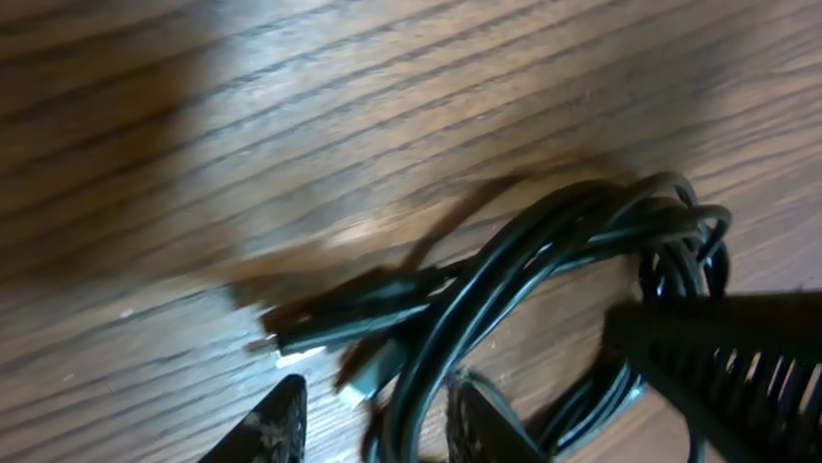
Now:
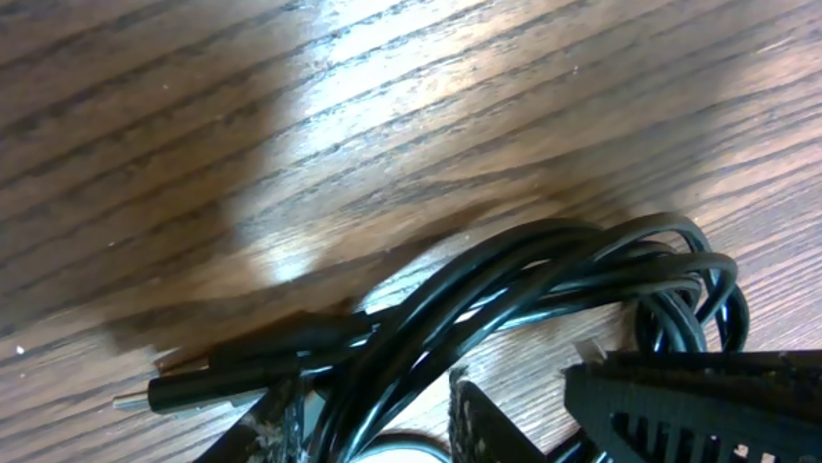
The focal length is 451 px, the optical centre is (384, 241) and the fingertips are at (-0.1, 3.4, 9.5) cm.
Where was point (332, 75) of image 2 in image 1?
[411, 85]
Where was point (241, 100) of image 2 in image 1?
[339, 100]
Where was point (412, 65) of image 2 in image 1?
[471, 82]
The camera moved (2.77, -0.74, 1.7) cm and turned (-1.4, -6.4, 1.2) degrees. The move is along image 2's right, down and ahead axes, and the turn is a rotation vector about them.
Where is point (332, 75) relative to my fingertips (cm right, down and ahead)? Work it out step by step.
Same point in image 1: (411, 85)
Lens distortion: small
Without the rotation = (411, 85) rotated by (1.4, 6.4, -1.2) degrees = (459, 69)
Disparity in x = 459 − 332 = 127 px
Pixels from centre = 459 − 384 = 75 px
Depth = (focal length × move right − pixels from centre × move ahead) / disparity = (451 × 2.77 − 75 × 1.7) / 127 = (1249.27 − 127.5) / 127 = 1121.77 / 127 = 8.8 cm
Right of the camera = (x − centre x) × depth / focal length = (332 − 384) × 8.8 / 451 = -1.0 cm
Down from the camera = (y − centre y) × depth / focal length = (75 − 241) × 8.8 / 451 = -3.2 cm
Offset = (right, down, depth) − fingertips = (-1.0, -3.2, 8.8) − (-0.1, 3.4, 9.5) = (-0.9, -6.6, -0.7) cm
If I closed now, would that point be between the fingertips? no
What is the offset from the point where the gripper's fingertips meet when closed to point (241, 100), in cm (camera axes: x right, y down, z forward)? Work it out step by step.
Same point in image 1: (339, 100)
Lens distortion: small
Without the rotation = (339, 100) rotated by (1.4, 6.4, -1.2) degrees = (386, 89)
Disparity in x = 386 − 241 = 145 px
Pixels from centre = 386 − 384 = 2 px
Depth = (focal length × move right − pixels from centre × move ahead) / disparity = (451 × 2.77 − 2 × 1.7) / 145 = (1249.27 − 3.4) / 145 = 1245.87 / 145 = 8.6 cm
Right of the camera = (x − centre x) × depth / focal length = (241 − 384) × 8.6 / 451 = -2.7 cm
Down from the camera = (y − centre y) × depth / focal length = (100 − 241) × 8.6 / 451 = -2.7 cm
Offset = (right, down, depth) − fingertips = (-2.7, -2.7, 8.6) − (-0.1, 3.4, 9.5) = (-2.6, -6.1, -0.9) cm
If I closed now, would that point be between the fingertips? no
